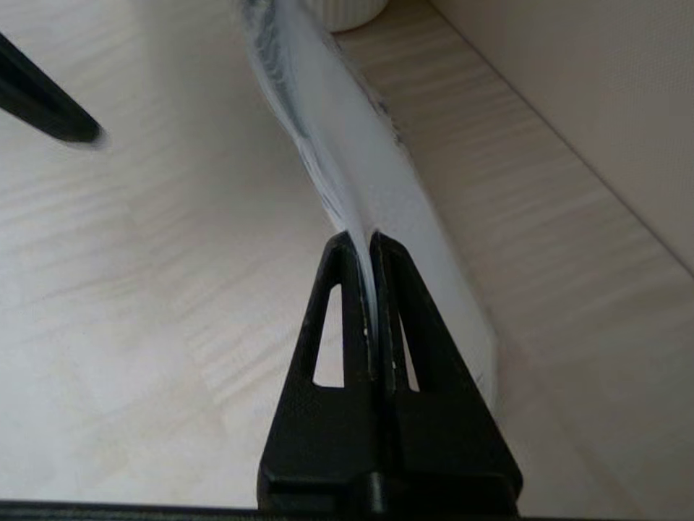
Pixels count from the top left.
1. For this image, determine the depth of the point at x=579, y=117. Give it in cm. Leave out the unit.
25.0
2. Find the depth of the point at x=517, y=341. Give it in cm. Leave out the unit.
20.4
3. Not the pixel distance, the real one: how far is the point at x=439, y=26 from the point at x=465, y=331? Give it in cm. Leave out the unit.
20.7
4. Guess how far the point at x=654, y=216 is from the lens. Give it in cm. Leave out the unit.
23.6
